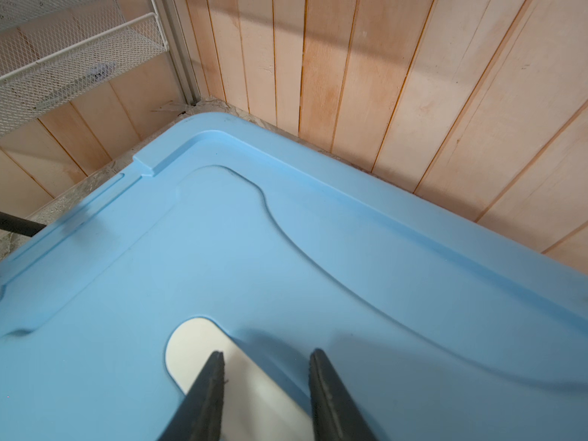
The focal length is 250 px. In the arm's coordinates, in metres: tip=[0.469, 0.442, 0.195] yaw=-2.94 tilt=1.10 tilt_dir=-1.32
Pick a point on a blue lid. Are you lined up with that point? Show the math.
Blue lid: pixel (485, 349)
Going straight down, the gripper lands at: (264, 365)
Error right in the image ≈ 0.082 m
Error up in the image ≈ 0.003 m
Image right, in the arm's axes = (cos(yaw), sin(yaw)) = (cos(-2.94), sin(-2.94)) = (-0.980, -0.200)
Image up, in the arm's axes = (-sin(yaw), cos(yaw)) = (0.200, -0.980)
Move = error right × image right + error up × image up = 0.082 × (-0.980, -0.200) + 0.003 × (0.200, -0.980) = (-0.080, -0.019) m
Goal = tip + move = (0.469, 0.442) + (-0.080, -0.019) = (0.389, 0.423) m
Distance to move = √((-0.080)² + (-0.019)²) = 0.082 m
Lined up (within 0.02 m)? 0.082 ≥ 0.02, so no
